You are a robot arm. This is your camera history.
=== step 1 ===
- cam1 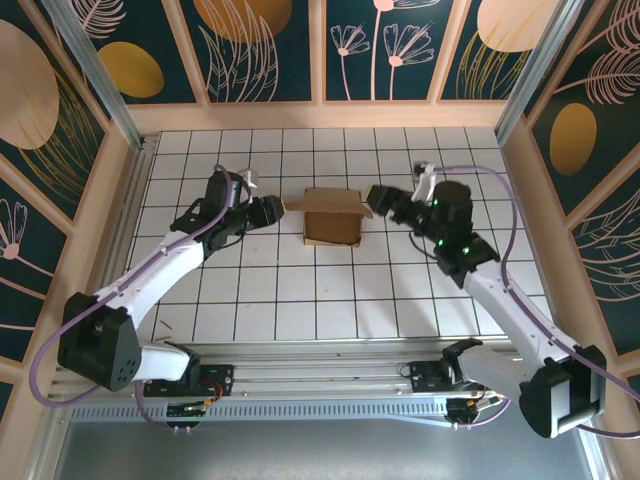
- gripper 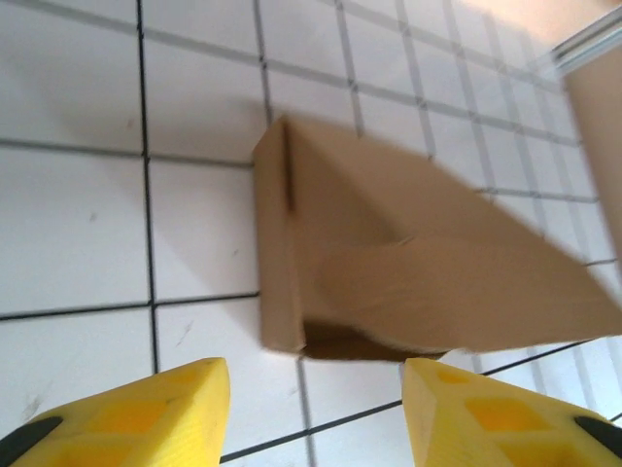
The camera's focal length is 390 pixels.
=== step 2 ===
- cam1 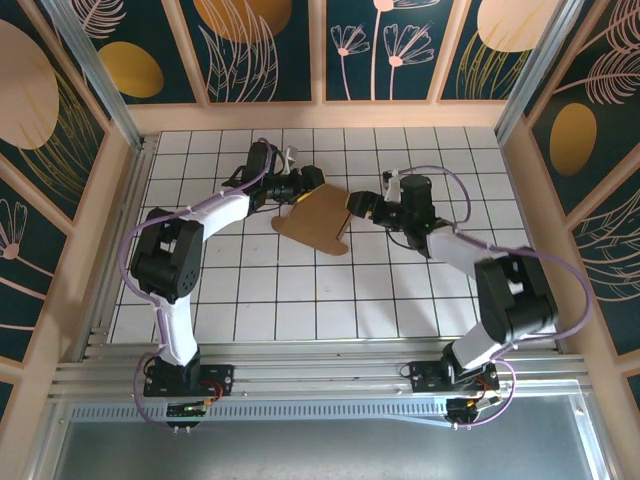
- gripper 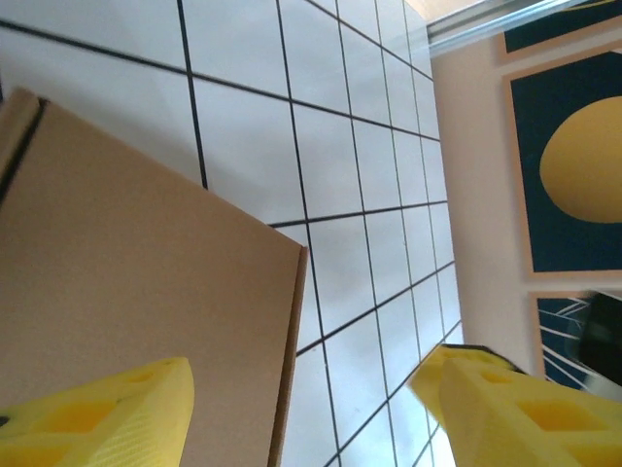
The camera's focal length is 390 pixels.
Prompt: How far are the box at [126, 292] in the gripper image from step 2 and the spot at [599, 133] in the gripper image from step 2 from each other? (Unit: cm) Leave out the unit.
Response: 65.4

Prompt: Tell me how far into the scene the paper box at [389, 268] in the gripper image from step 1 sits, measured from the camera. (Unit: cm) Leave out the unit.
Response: 15.5

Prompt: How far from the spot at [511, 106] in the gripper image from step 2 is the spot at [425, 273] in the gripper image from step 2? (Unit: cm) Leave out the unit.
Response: 31.3

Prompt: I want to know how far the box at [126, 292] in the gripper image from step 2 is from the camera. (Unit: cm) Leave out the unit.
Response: 15.2

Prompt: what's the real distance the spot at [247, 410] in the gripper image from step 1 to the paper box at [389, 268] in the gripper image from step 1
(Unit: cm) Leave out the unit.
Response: 16.1

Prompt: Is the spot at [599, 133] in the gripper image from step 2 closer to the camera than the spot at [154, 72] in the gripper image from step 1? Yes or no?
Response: No.

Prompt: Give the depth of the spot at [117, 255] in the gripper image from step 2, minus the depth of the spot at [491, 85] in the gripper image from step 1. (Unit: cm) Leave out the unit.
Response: -38.6

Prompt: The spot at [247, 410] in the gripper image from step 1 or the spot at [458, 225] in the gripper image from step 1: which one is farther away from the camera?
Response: spot at [247, 410] in the gripper image from step 1

